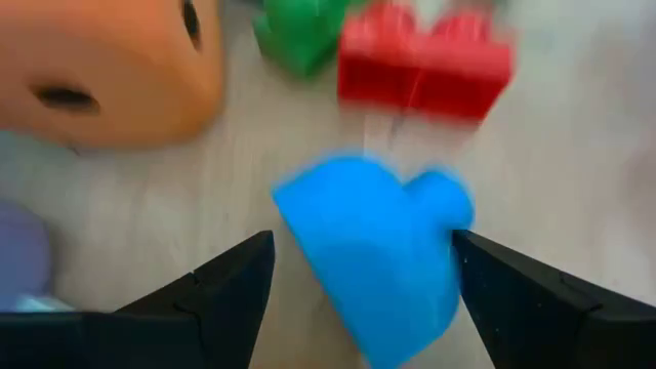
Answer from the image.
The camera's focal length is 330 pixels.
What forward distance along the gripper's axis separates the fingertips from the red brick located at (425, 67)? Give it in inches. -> 1.4 in
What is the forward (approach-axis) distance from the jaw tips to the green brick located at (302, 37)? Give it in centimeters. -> 5.2 cm
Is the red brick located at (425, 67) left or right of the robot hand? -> Right
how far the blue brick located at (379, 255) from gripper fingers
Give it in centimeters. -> 1.4 cm
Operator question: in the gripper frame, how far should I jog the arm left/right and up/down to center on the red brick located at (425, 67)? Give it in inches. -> Right 1.0 in and up 2.1 in
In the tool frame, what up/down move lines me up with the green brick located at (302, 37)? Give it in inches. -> Up 2.6 in
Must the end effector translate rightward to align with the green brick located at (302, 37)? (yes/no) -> No
